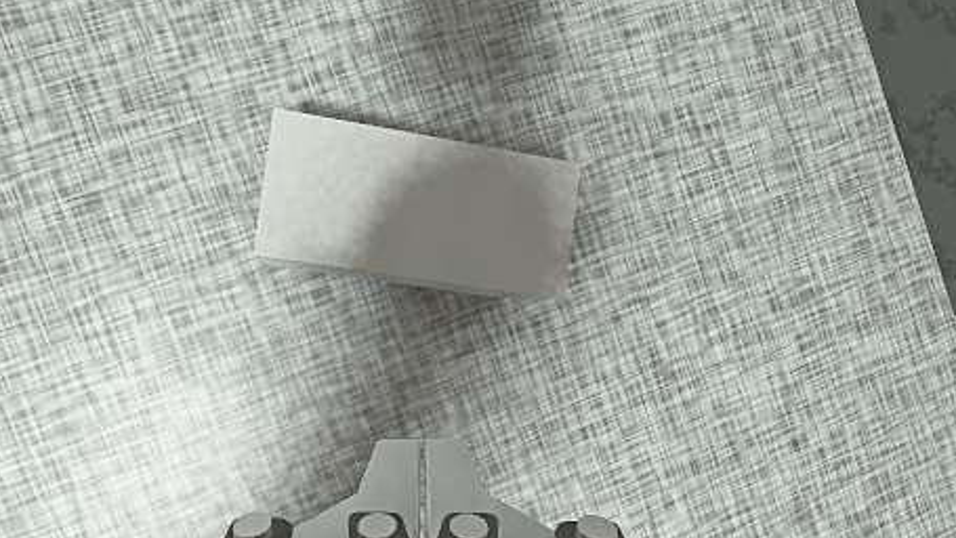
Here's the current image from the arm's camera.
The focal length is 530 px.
The axial distance from the jaws to the block is 12 centimetres.
Laterally, pixel x=534, y=164 lies away from the gripper tips by 4 centimetres right.
To point right at the block, I need to shift 0 centimetres left and 4 centimetres up.
